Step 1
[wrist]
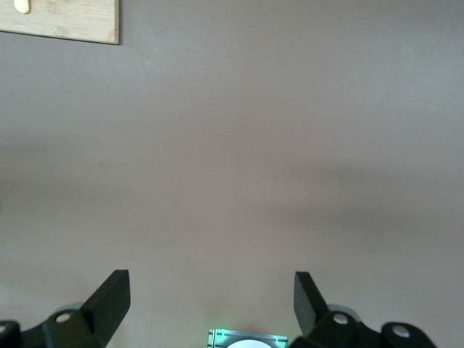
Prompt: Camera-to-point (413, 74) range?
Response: 19.9 inches

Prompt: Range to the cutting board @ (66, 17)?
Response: 19.3 inches

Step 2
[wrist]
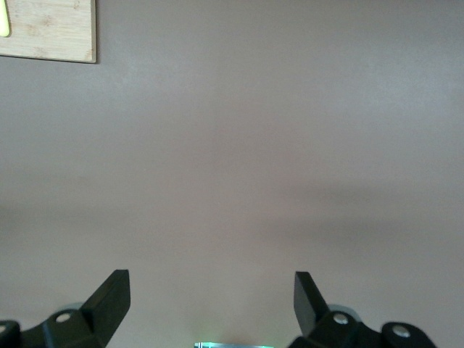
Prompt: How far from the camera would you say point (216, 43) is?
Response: 20.8 inches

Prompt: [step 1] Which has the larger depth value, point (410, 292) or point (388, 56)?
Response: point (410, 292)

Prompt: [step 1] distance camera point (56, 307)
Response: 27.1 inches

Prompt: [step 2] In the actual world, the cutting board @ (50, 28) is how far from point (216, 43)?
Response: 12.0 inches

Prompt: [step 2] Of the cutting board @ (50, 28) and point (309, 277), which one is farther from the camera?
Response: the cutting board @ (50, 28)

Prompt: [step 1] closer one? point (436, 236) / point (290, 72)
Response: point (290, 72)

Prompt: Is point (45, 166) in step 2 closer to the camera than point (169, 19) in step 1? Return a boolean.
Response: false

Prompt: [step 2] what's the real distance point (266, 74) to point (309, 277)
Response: 18.4 inches

